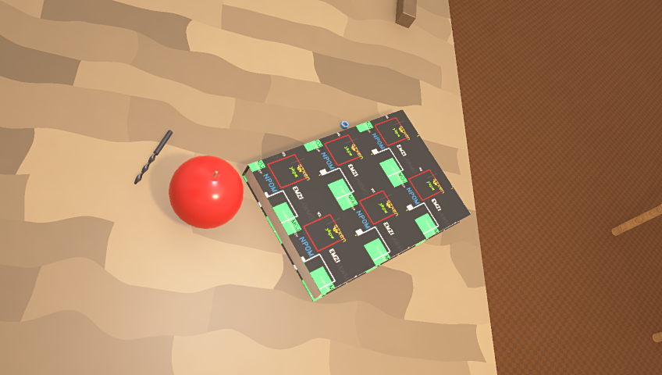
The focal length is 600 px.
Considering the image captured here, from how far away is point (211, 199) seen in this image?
1.955 feet

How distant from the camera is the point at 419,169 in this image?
2.539ft

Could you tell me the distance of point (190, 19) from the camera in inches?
30.33

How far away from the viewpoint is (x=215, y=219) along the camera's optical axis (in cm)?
60.8

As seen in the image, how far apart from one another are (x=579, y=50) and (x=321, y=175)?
7.315 ft

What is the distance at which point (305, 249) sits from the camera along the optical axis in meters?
0.656

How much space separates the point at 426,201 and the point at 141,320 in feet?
1.211

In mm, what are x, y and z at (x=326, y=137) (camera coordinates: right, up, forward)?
(-5, 62, 738)

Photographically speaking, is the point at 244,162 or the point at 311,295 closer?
the point at 311,295

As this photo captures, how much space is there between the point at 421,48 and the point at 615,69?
204.1 centimetres

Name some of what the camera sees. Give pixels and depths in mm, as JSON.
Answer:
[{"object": "book", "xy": [354, 200], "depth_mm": 711}]

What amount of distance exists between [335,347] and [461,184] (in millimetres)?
308

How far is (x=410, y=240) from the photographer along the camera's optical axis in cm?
71.8

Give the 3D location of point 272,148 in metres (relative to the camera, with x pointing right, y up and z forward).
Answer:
(-0.071, 0.047, 0.732)

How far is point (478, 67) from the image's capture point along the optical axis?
2253mm

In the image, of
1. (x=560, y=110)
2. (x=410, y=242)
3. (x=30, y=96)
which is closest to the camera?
(x=30, y=96)

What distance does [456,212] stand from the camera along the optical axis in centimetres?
76.5

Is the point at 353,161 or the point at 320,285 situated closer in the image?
the point at 320,285
